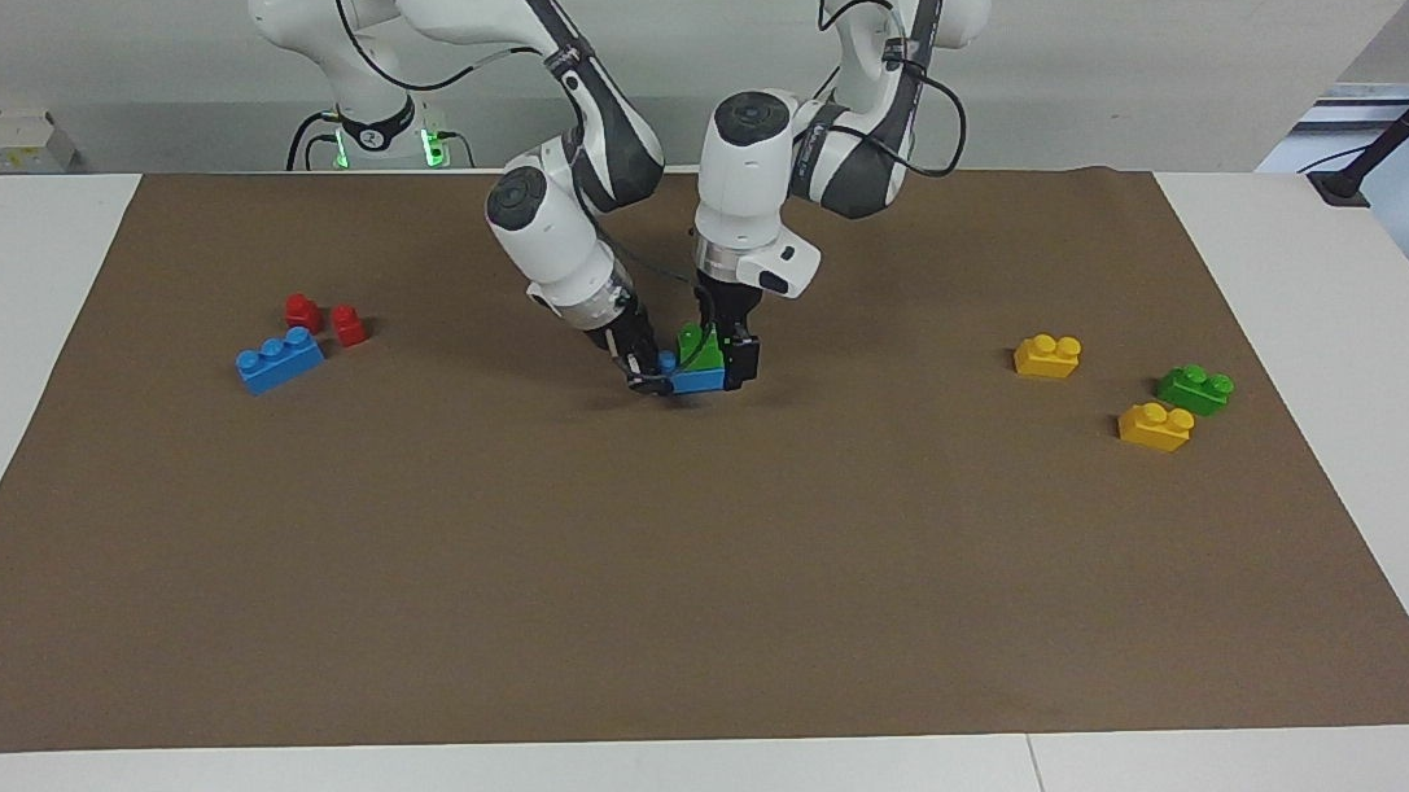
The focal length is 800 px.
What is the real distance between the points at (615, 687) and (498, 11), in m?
0.685
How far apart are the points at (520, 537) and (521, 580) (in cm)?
4.9
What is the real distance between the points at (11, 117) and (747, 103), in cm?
192.3
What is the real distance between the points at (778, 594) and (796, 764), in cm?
16.4
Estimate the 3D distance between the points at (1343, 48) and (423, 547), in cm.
236.2
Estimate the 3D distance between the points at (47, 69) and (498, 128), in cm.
99.3
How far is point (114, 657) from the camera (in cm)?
81.8
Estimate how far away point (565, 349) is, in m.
1.048
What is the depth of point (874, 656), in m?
0.833
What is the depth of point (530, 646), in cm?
83.4
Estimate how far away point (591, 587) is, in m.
0.867
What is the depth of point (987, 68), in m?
1.889
